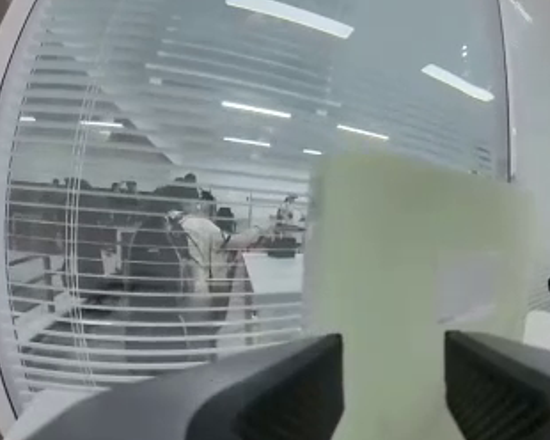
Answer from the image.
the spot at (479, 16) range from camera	19 inches
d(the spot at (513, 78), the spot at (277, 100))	29 inches
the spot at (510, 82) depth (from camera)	20 inches
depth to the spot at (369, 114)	18 inches
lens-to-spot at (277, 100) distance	17 inches
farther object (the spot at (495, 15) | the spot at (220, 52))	The spot at (495, 15)
